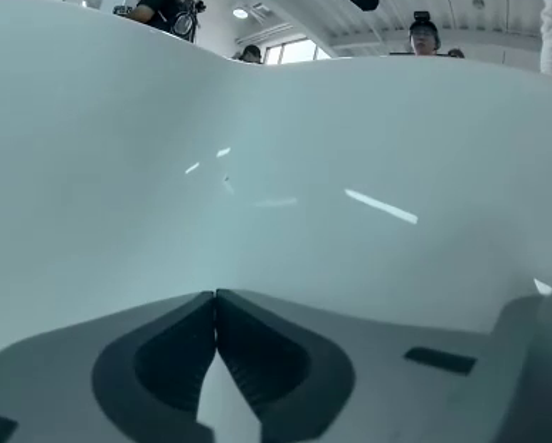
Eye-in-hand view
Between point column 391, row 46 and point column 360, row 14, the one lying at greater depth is point column 391, row 46.
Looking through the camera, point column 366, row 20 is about 8.1 feet away.
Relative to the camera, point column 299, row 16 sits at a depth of 8.1 feet.
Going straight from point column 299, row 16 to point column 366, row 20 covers 3.4 feet.
